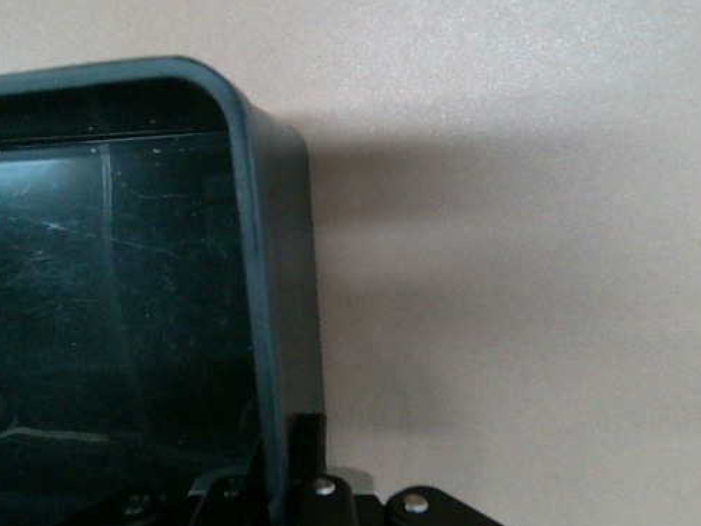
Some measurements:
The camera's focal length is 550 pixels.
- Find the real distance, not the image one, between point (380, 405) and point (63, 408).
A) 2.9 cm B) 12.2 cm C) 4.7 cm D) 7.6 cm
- B)
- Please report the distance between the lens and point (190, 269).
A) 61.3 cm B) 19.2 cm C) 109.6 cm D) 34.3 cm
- B)
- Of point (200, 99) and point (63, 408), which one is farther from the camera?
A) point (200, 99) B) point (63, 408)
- B)
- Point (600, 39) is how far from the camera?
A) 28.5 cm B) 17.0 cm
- B)
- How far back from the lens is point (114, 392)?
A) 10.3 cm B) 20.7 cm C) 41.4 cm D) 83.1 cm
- B)
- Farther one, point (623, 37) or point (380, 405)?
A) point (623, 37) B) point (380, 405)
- B)
